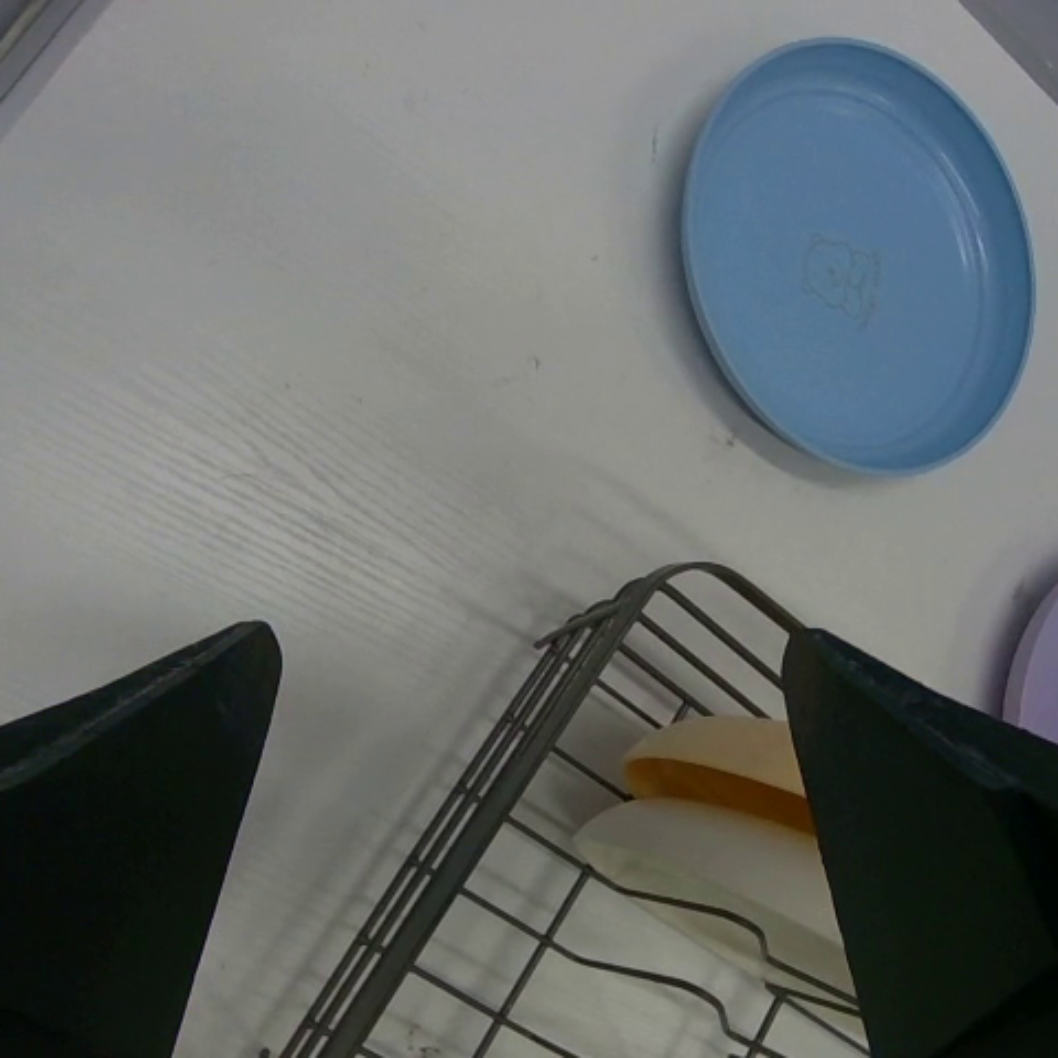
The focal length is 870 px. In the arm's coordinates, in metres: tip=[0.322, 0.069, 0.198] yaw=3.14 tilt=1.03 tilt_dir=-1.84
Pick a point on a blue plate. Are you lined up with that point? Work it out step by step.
Blue plate: pixel (858, 252)
Where the gripper would land if lowered straight down: (348, 629)
Offset right in the image ≈ 0.233 m
Offset up in the image ≈ 0.179 m
Image right, in the arm's axes = (cos(yaw), sin(yaw)) = (cos(3.14), sin(3.14)) = (-1.000, 0.002)
Image up, in the arm's axes = (-sin(yaw), cos(yaw)) = (-0.002, -1.000)
Move = offset right × image right + offset up × image up = 0.233 × (-1.000, 0.002) + 0.179 × (-0.002, -1.000) = (-0.233, -0.179) m
New position = tip + move = (0.322, 0.069) + (-0.233, -0.179) = (0.089, -0.110) m
Length of the move = √((-0.233)² + (-0.179)²) = 0.294 m
Lined up (within 0.02 m)? 0.294 ≥ 0.02, so no
